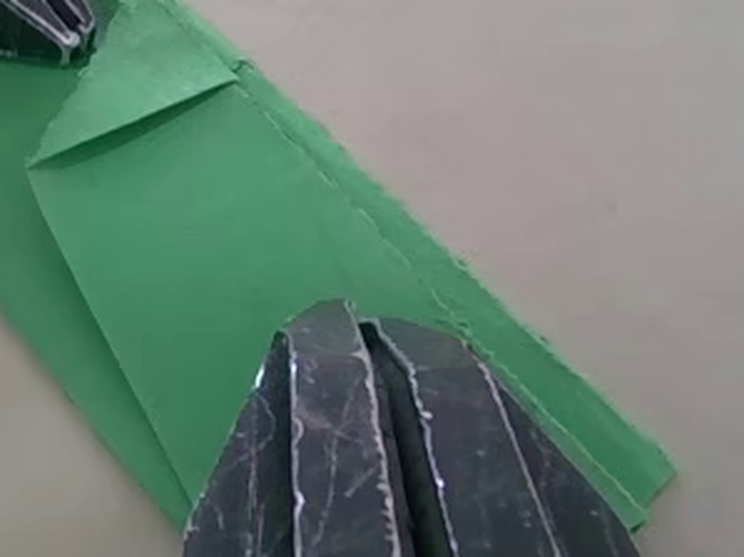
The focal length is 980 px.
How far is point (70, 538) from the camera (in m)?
0.101
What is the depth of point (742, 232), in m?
0.107
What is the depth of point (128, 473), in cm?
10.5
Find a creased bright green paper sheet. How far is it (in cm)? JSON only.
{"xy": [145, 205], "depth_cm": 12.5}
